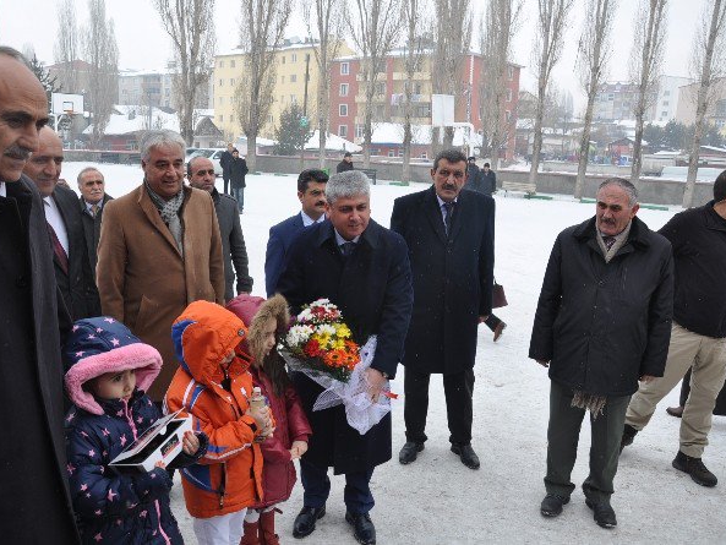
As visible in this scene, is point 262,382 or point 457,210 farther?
point 457,210

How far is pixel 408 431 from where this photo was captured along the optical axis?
444cm

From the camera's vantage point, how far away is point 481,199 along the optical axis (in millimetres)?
4371

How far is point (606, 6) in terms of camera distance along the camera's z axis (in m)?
26.1

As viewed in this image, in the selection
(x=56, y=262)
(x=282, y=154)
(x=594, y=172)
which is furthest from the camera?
(x=594, y=172)

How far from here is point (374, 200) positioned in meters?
21.6

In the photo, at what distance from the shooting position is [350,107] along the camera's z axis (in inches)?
2837

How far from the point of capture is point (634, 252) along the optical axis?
140 inches

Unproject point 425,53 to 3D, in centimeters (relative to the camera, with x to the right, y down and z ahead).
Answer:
(338, -1191, 3293)

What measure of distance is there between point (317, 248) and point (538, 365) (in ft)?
12.4

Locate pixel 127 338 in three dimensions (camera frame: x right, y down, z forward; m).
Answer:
(-0.87, 0.25, 2.22)

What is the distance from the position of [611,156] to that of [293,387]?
78.1 meters

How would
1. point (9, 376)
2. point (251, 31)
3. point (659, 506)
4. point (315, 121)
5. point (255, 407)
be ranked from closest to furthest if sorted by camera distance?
point (9, 376), point (255, 407), point (659, 506), point (251, 31), point (315, 121)

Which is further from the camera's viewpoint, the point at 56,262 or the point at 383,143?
the point at 383,143

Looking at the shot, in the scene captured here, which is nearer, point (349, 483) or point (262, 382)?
point (262, 382)

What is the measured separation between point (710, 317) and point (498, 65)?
2910cm

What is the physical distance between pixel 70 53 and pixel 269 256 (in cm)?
5680

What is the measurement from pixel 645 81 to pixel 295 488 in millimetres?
26832

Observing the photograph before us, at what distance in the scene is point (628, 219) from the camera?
3551 millimetres

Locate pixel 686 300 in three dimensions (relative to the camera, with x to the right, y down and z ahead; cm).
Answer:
(229, 20, 435)

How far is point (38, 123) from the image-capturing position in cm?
162

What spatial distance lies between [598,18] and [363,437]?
27.8m

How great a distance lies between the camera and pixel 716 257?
4234mm
